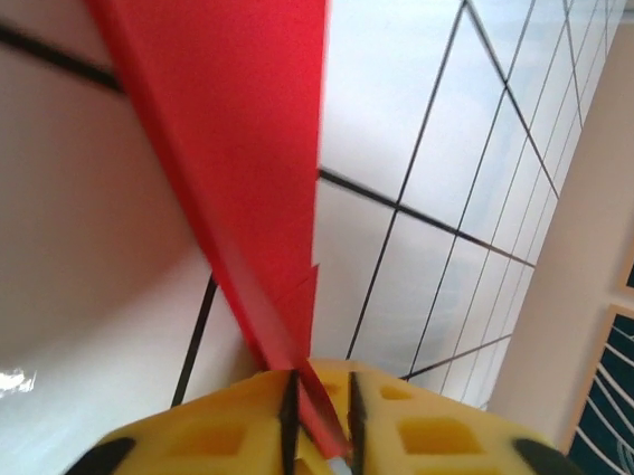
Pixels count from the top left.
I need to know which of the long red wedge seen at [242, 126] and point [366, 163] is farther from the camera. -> Point [366, 163]
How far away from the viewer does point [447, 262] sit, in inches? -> 11.5 in
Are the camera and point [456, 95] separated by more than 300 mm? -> No
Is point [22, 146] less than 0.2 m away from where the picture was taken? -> Yes
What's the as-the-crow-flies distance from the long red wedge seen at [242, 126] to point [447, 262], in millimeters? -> 212 mm
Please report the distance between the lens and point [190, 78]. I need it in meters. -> 0.098 m
